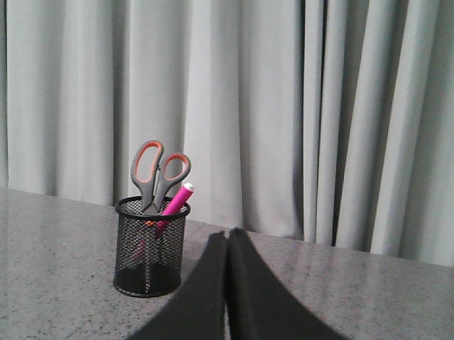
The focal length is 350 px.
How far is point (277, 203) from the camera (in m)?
0.674
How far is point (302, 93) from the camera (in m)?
0.636
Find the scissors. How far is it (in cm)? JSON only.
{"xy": [157, 185], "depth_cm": 47.0}
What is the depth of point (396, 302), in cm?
44.1
